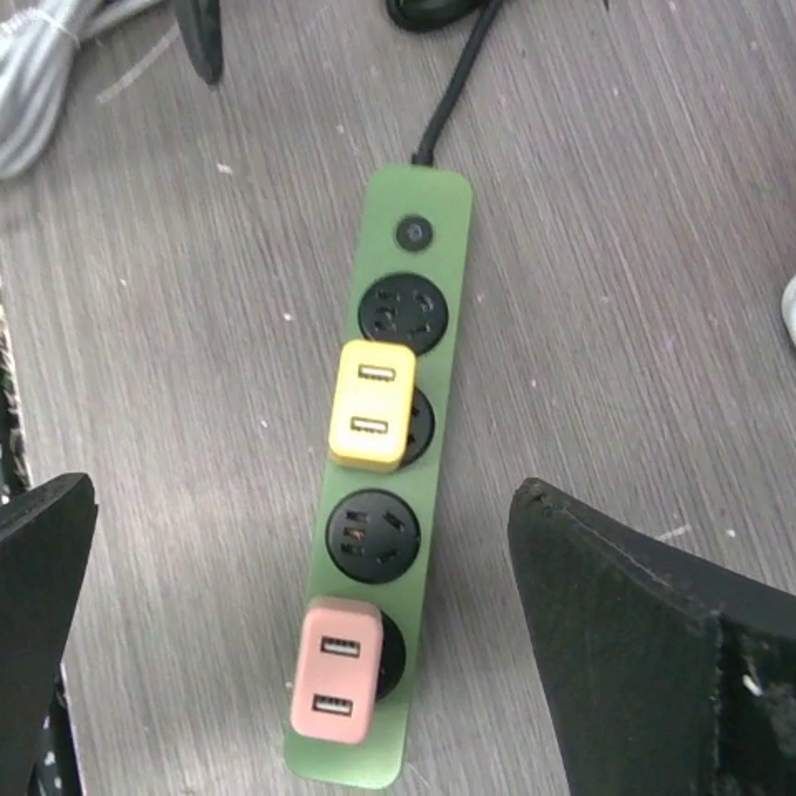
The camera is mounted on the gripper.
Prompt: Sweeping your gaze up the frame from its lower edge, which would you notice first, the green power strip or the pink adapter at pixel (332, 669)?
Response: the pink adapter

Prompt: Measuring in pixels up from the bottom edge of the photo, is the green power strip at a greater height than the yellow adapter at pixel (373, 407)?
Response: yes

